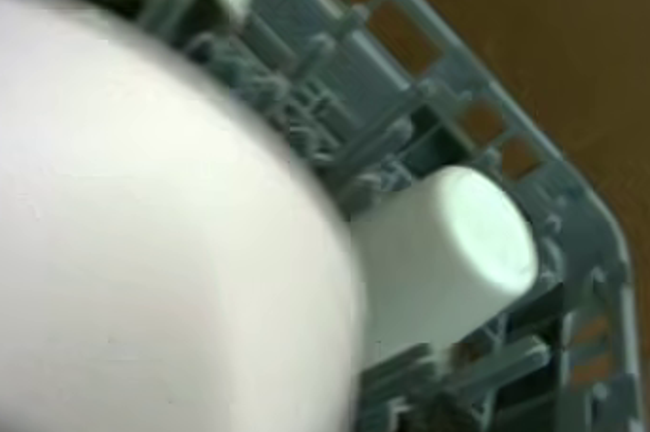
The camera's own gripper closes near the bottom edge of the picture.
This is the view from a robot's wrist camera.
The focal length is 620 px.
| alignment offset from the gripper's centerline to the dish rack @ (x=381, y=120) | 2.0 centimeters right, 4.1 centimeters down |
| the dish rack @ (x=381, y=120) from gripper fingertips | 28.8 centimeters |
